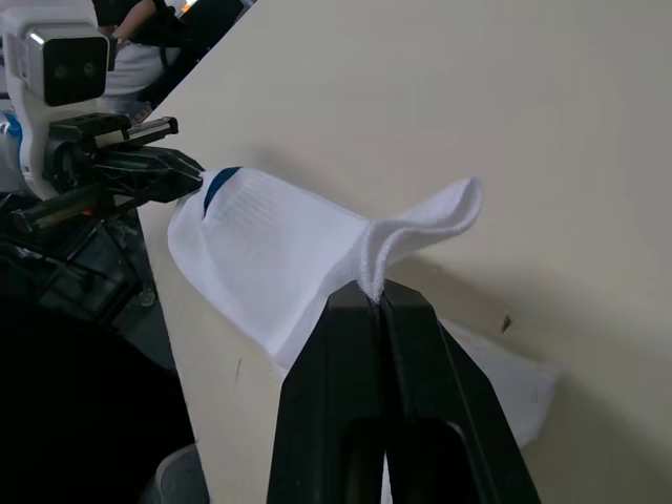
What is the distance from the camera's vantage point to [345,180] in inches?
10.61

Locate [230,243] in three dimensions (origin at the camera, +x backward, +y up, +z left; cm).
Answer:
(-20.9, 0.4, 5.3)

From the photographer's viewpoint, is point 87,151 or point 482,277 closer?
point 482,277

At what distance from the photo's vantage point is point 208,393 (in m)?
0.24

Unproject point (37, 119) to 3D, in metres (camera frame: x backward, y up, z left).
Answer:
(-0.241, 0.078, 0.178)

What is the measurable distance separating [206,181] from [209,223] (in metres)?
0.03

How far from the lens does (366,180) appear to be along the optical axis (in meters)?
0.26

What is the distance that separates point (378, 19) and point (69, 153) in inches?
10.77

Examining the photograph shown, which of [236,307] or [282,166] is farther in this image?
[282,166]

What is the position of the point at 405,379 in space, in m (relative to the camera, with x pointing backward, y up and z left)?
(-0.063, -0.020, -0.011)

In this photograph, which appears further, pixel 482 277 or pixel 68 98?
pixel 68 98

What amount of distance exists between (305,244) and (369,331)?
11.2 centimetres

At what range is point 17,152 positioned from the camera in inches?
10.20

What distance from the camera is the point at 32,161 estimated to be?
0.810 feet

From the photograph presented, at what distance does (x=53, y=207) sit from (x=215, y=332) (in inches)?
4.67

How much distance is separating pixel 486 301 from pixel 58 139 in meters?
0.26

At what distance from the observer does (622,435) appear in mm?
129

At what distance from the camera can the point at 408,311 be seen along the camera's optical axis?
0.243ft

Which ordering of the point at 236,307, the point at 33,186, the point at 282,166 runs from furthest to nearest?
the point at 282,166 → the point at 33,186 → the point at 236,307

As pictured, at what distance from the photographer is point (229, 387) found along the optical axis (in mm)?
232

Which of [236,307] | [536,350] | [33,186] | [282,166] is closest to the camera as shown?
[536,350]

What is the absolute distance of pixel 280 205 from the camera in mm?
199

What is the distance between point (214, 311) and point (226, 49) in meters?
0.45
